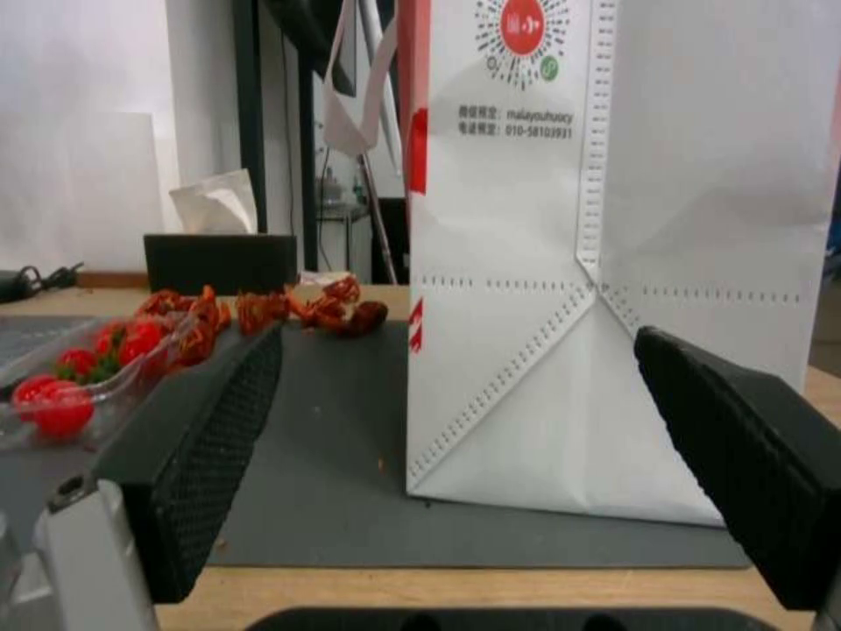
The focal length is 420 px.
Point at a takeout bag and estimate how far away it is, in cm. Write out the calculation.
Position in the image: (613, 263)
Edge pixels: (411, 263), (822, 263)
Apparent span = 822 - 411 = 411 px
Actual span ~ 20.5 cm
Distance from the camera = focal length * actual span / apparent span = 420 * 20.5 / 411 = 20.9 cm
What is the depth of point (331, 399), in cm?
37.4
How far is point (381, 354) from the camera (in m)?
0.474
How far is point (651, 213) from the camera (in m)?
0.214
